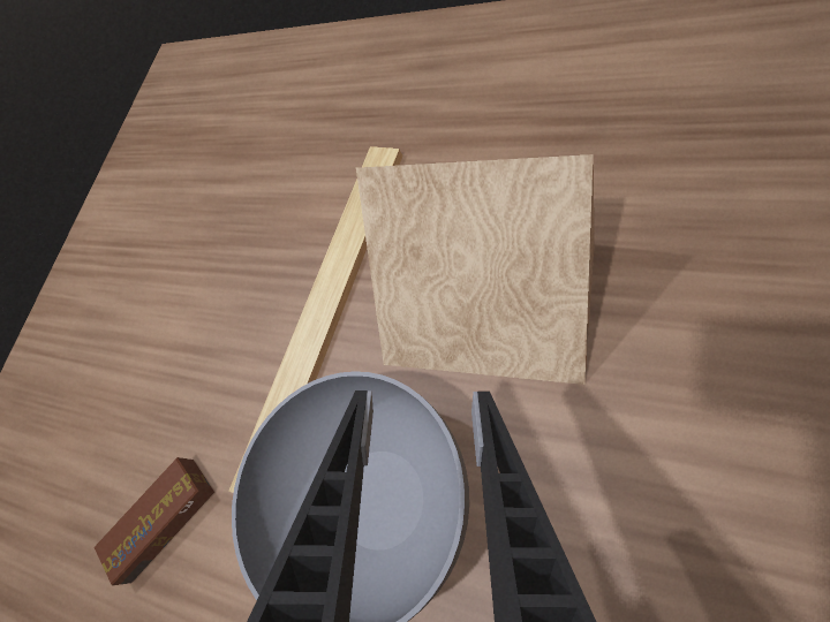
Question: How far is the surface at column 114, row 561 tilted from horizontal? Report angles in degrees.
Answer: 0

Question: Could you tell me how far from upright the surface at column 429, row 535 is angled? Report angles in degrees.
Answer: 55

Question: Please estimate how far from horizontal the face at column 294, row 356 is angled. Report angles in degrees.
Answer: 0

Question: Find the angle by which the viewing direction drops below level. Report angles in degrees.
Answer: 61

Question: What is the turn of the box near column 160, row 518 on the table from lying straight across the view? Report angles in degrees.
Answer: 45

